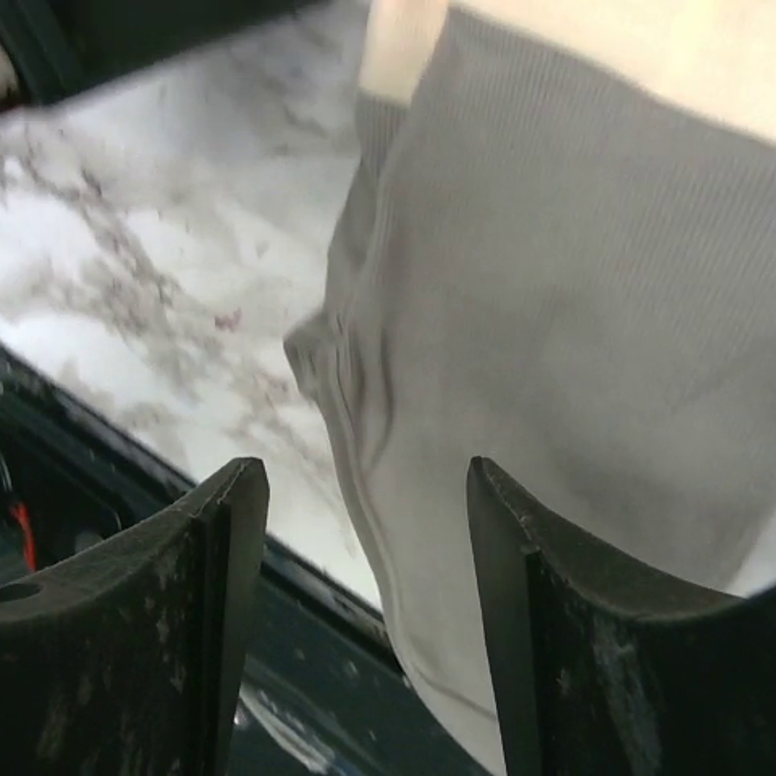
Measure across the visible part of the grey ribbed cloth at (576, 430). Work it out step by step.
Physical size ≈ 15.7 cm
Endpoints: (310, 318), (770, 513)
Size in the image = sqrt((770 - 310)^2 + (513 - 318)^2) = 500 px
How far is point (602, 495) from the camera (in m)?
0.195
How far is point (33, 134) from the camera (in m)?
0.277
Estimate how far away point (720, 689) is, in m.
0.040
